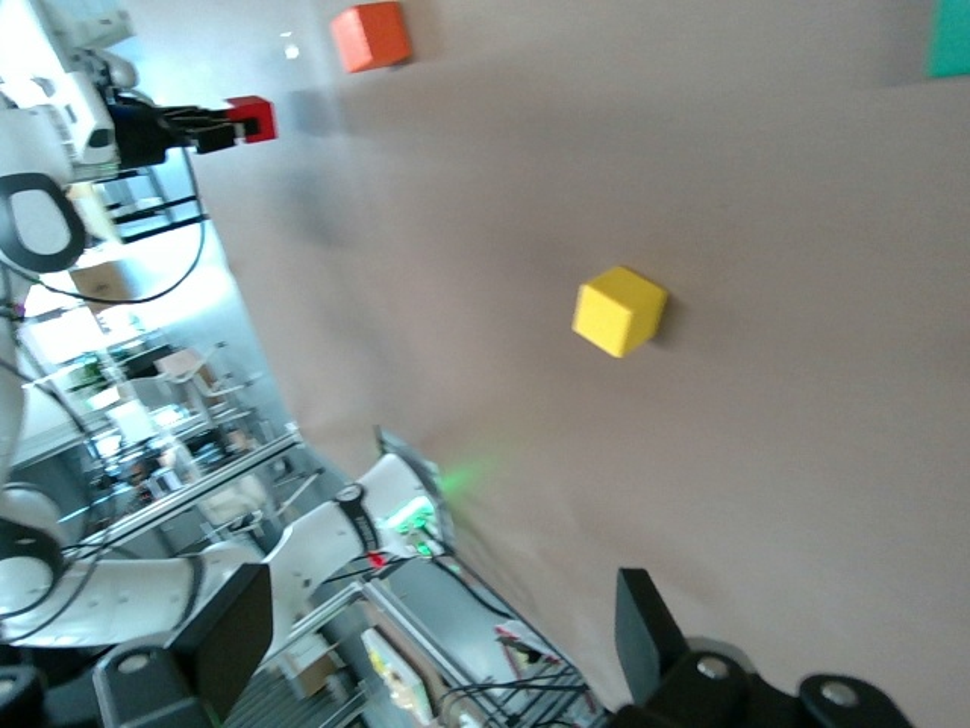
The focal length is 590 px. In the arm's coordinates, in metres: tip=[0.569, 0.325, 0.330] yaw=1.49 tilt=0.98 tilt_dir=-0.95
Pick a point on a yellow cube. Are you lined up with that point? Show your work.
Yellow cube: at (617, 304)
Spot straight below the gripper: (891, 227)
Error right in the image ≈ -0.146 m
Error up in the image ≈ -0.101 m
Image right, in the arm's axes = (cos(yaw), sin(yaw)) = (cos(1.49), sin(1.49)) = (0.081, 0.997)
Image up, in the arm's axes = (-sin(yaw), cos(yaw)) = (-0.997, 0.081)
Move = error right * image right + error up * image up = -0.146 * (0.081, 0.997) + (-0.101) * (-0.997, 0.081) = (0.089, -0.154) m
New position = tip + move = (0.569, 0.325) + (0.089, -0.154) = (0.658, 0.171) m
Distance to move = sqrt(0.089^2 + (-0.154)^2) = 0.178 m
Lined up (within 0.02 m)? 0.178 >= 0.02, so no
